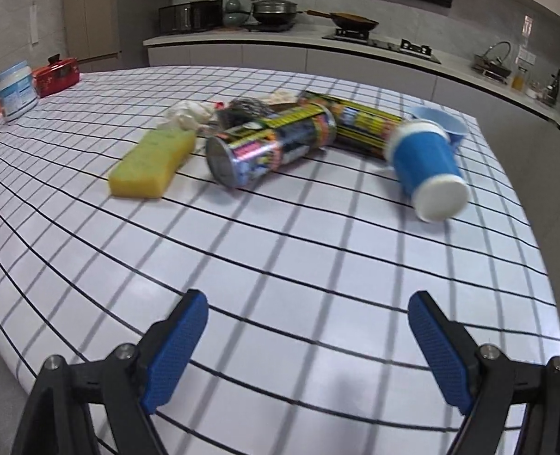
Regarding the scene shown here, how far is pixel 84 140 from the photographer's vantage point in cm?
34.4

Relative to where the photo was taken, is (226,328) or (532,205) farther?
(532,205)

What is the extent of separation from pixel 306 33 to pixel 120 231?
1.88 m

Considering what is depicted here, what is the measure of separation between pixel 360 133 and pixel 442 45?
6.502ft

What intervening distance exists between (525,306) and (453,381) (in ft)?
0.59

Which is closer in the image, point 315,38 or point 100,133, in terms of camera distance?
point 100,133

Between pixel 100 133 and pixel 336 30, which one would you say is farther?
pixel 336 30

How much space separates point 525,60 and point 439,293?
2.34m

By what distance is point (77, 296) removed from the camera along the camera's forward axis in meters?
0.17

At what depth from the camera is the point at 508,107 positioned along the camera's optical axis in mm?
1141

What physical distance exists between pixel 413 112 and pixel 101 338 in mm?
387

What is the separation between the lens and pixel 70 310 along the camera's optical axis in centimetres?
16.0

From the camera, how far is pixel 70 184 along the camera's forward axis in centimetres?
26.6

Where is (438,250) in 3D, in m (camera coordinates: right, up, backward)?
(0.130, -0.020, -0.208)

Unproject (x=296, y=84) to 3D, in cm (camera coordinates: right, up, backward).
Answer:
(2.8, 27.6, -49.8)

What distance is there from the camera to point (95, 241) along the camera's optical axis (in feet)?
0.68

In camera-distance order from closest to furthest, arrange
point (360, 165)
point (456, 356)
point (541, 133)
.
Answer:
point (456, 356), point (360, 165), point (541, 133)

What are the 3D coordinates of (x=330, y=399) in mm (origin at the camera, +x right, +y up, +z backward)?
(25, -93, -131)

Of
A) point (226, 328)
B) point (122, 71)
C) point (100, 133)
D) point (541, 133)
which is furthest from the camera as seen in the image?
point (541, 133)

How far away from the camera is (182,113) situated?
30.9cm

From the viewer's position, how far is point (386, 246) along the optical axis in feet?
0.69

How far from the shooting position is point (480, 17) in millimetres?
1179

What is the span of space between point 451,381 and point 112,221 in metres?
0.26
